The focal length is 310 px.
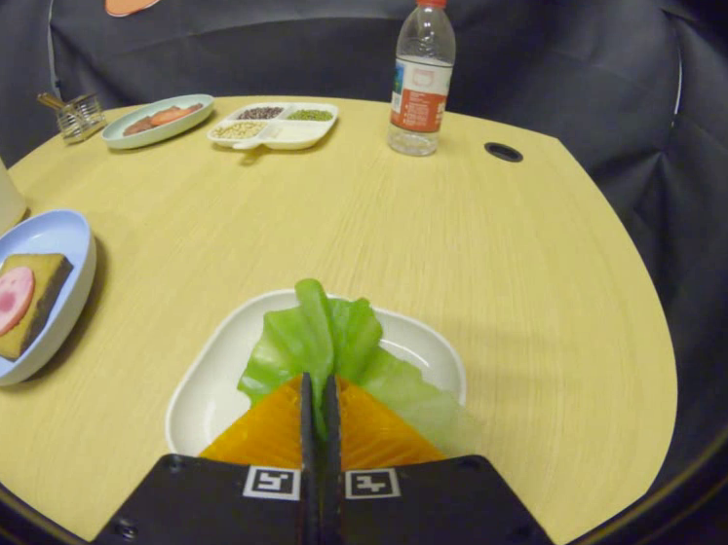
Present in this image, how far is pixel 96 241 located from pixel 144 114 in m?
0.390

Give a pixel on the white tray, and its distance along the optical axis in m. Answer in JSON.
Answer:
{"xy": [209, 392], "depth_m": 0.146}

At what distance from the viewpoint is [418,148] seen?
0.336 metres

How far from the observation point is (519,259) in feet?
0.766

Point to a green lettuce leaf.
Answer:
(325, 339)

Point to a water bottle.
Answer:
(423, 76)

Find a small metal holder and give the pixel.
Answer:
(78, 116)

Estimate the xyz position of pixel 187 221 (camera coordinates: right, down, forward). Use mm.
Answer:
(-159, -52, 249)

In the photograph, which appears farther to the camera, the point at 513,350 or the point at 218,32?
the point at 218,32

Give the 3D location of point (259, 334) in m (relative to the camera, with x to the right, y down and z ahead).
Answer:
(-0.062, 0.044, 0.179)

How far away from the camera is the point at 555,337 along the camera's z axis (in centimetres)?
18.3

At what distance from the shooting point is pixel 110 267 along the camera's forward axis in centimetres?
20.5

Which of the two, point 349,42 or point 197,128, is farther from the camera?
point 349,42

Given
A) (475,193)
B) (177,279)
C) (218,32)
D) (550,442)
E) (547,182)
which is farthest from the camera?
(218,32)

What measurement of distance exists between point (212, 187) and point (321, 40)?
502mm

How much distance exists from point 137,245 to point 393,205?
0.772 feet

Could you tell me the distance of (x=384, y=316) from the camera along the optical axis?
18.3cm

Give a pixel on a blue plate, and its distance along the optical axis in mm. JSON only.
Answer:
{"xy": [67, 236], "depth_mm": 206}

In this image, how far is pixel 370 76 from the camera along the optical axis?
0.542 metres

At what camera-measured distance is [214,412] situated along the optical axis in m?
0.140

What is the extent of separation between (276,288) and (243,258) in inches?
1.70

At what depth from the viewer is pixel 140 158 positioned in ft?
1.131
